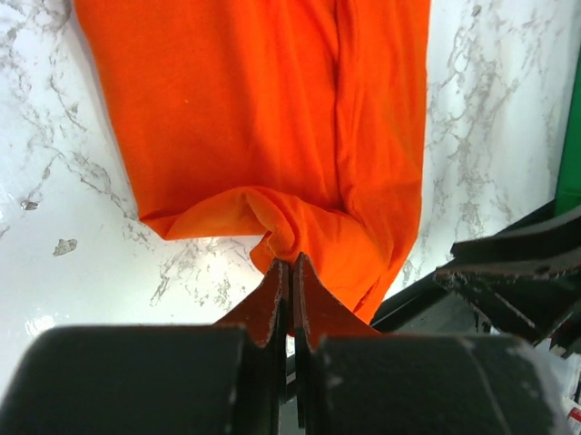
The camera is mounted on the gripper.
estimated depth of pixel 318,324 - 0.08 m
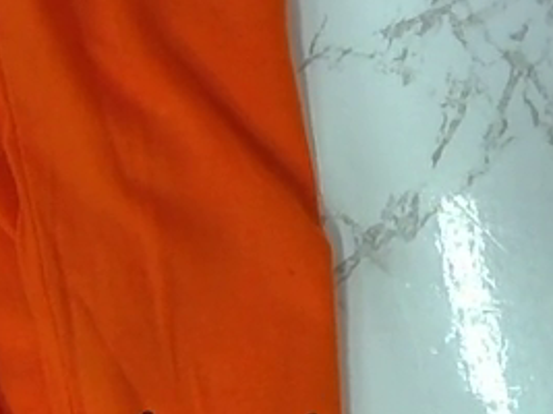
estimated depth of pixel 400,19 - 0.24 m
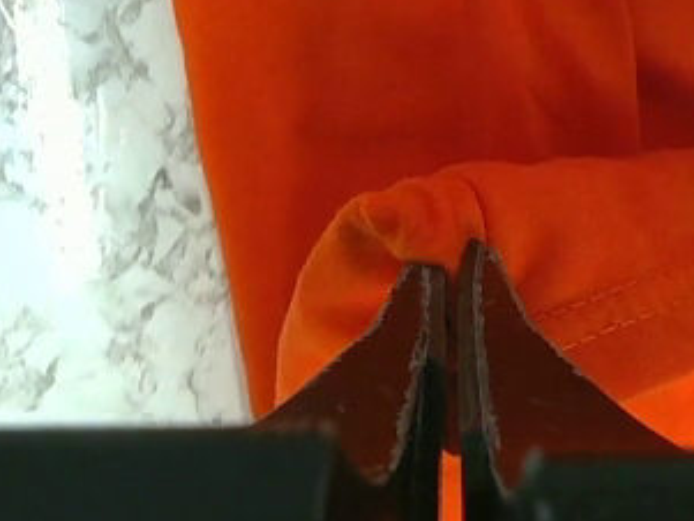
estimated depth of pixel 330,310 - 0.16 m
